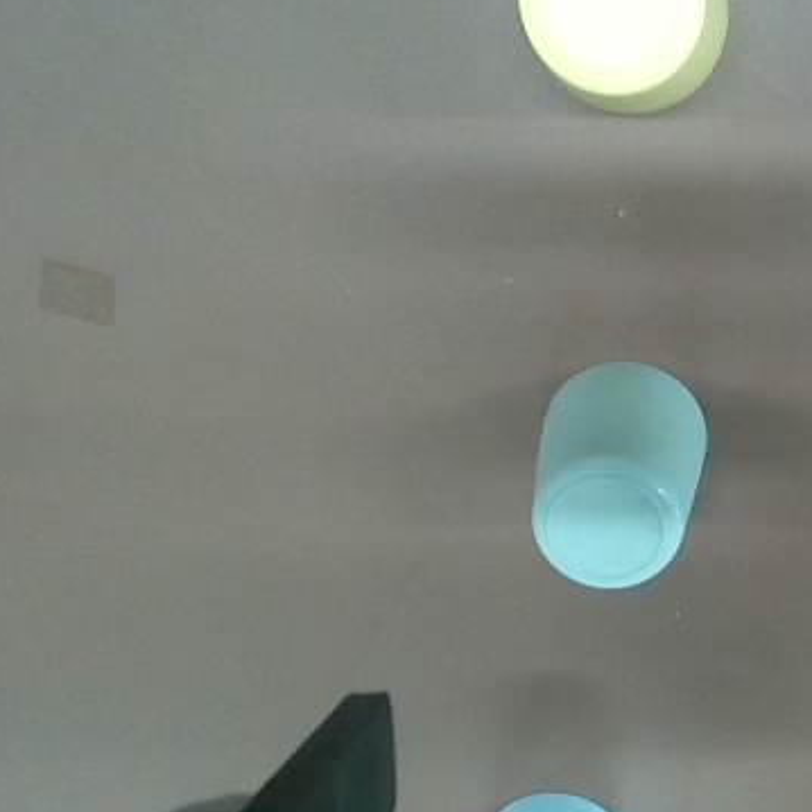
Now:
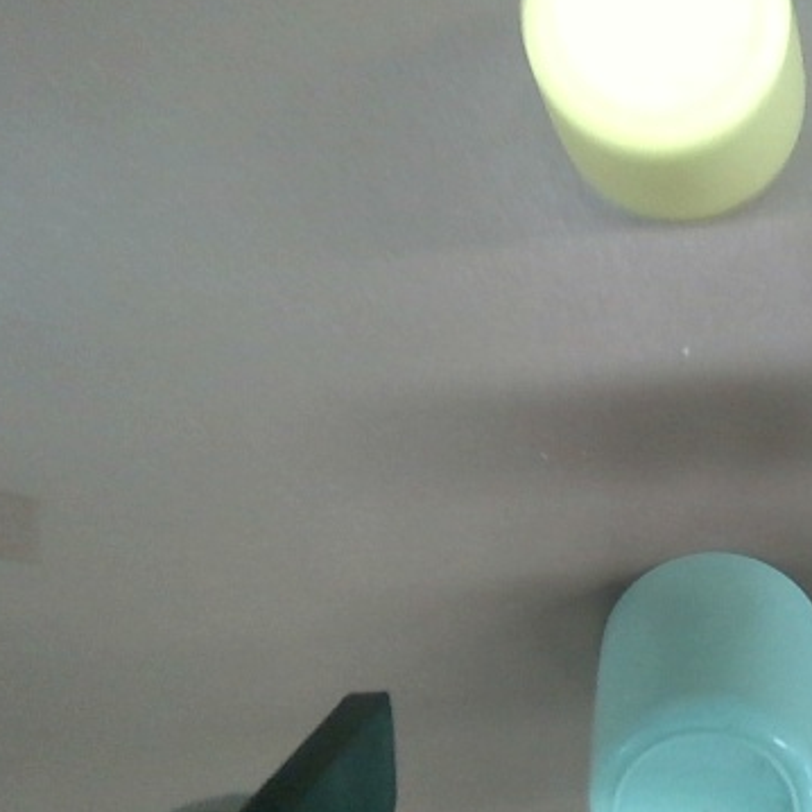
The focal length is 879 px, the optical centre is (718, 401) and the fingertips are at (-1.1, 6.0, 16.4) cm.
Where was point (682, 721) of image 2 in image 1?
[595, 469]
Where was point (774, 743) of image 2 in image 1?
[656, 489]
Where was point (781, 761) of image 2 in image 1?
[659, 501]
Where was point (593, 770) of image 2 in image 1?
[536, 496]
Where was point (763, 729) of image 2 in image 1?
[650, 480]
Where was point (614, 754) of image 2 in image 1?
[549, 486]
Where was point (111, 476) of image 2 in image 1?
[174, 266]
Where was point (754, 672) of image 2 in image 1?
[649, 444]
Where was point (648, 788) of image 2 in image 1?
[570, 509]
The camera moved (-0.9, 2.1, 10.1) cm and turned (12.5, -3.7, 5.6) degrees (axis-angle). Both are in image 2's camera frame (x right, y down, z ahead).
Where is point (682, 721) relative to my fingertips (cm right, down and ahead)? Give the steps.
Match in image 1: (595, 469)
Lens distortion: too large to triangulate
Depth by eye ~ 20.2 cm
Right of the camera = (x - centre x) * depth / focal length = (682 - 718) * 20.2 / 879 = -0.8 cm
Down from the camera = (y - centre y) * depth / focal length = (721 - 401) * 20.2 / 879 = 7.4 cm
Offset = (right, down, depth) - fingertips = (-0.8, 7.4, 20.2) - (-1.1, 6.0, 16.4) = (0.3, 1.4, 3.8) cm
Between the fingers? no
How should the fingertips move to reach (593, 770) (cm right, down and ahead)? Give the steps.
Match in image 1: (536, 496)
Lens distortion: small
Corrected for the turn = (536, 496) rotated by (-12.5, 3.7, -5.6) degrees = (607, 711)
Shift in y = 711 - 770 = -59 px
Pixels from centre = 711 - 401 = 310 px
Depth = (focal length * move down - pixels from centre * move ahead) / shift = (879 * 2.1 - 310 * 10.1) / (-59) = (1845.9 - 3131) / (-59) = -1285.1 / (-59) = 21.8 cm
Right of the camera = (x - centre x) * depth / focal length = (593 - 718) * 21.8 / 879 = -3.1 cm
Down from the camera = (y - centre y) * depth / focal length = (770 - 401) * 21.8 / 879 = 9.2 cm
Offset = (right, down, depth) - fingertips = (-3.1, 9.2, 21.8) - (-1.1, 6.0, 16.4) = (-2.0, 3.2, 5.4) cm
Between the fingers? no
